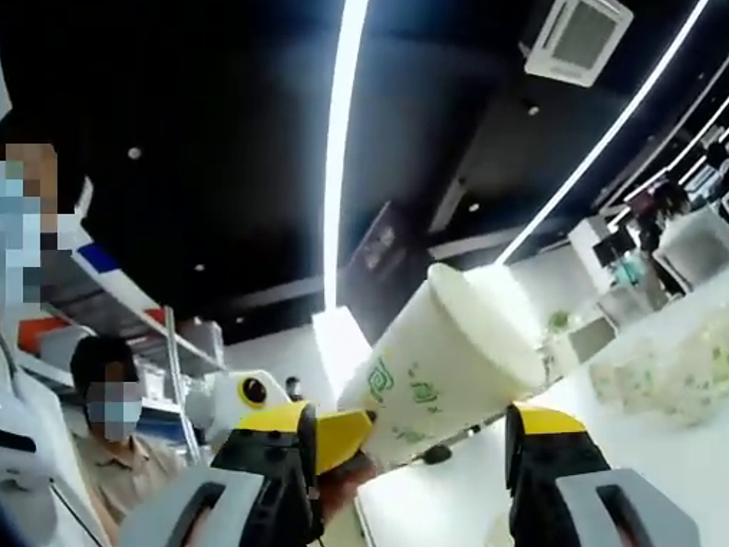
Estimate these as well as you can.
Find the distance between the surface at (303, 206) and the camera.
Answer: approx. 2.94 m
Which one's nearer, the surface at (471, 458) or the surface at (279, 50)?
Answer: the surface at (471, 458)
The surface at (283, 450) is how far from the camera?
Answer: approx. 0.08 m
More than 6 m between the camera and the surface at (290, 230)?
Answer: no
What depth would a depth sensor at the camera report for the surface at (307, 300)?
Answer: approx. 4.70 m
